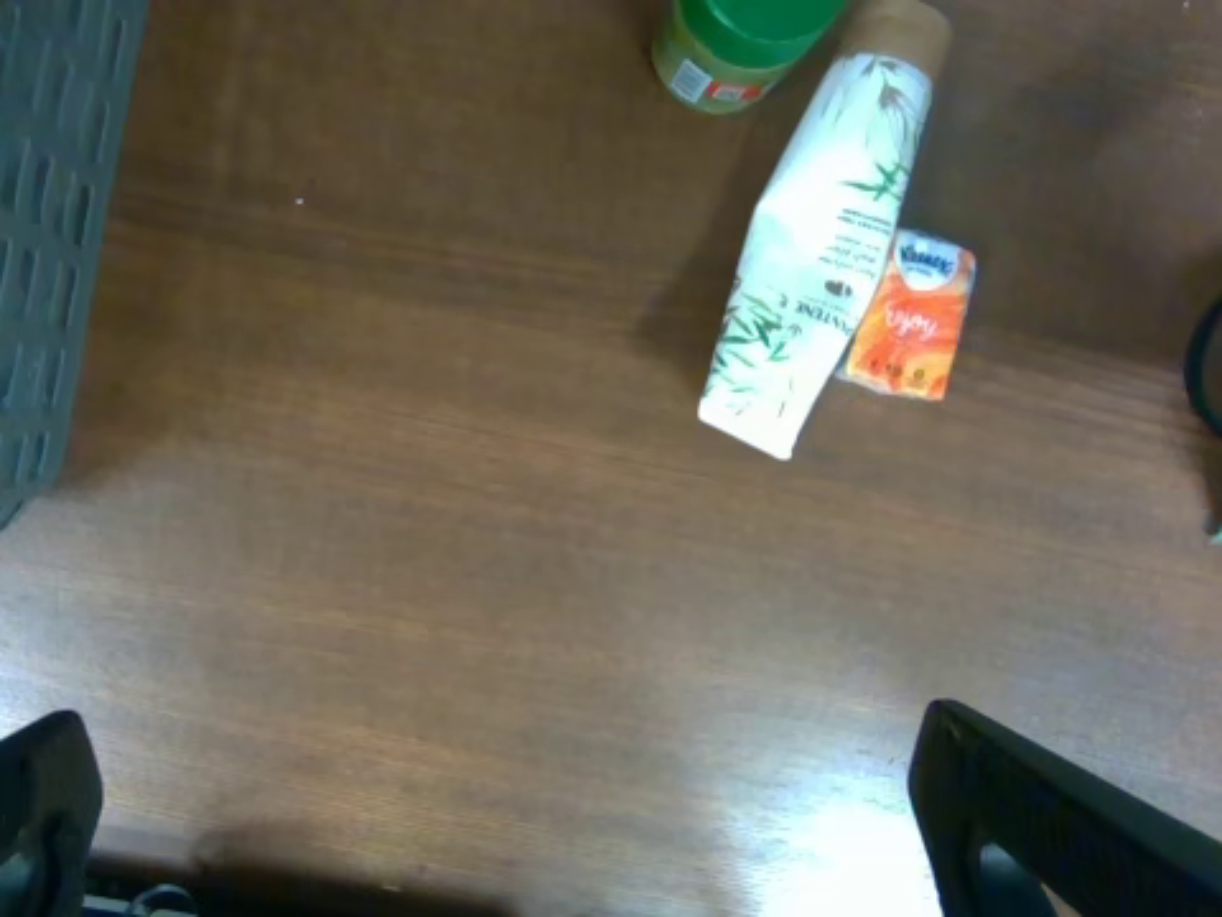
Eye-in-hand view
Q1. Measure longest side of the orange box.
A: 316 mm
B: 124 mm
C: 78 mm
D: 198 mm
A1. C

Q2. What's the as-the-crow-flies distance from the tube at (833, 194) to the orange box at (902, 352)?
A: 83 mm
B: 42 mm
C: 165 mm
D: 327 mm
A2. A

